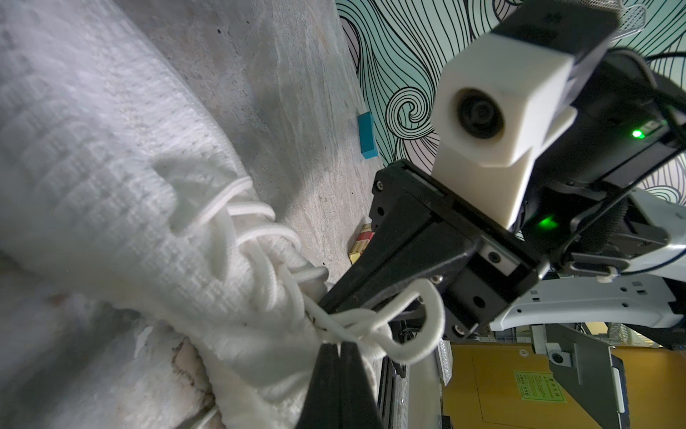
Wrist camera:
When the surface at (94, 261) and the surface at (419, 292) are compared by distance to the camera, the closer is the surface at (94, 261).
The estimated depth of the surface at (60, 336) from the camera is 8.2 centimeters.
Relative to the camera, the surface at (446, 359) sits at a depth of 79.3 centimeters.
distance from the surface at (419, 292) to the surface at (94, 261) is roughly 11.7 centimeters
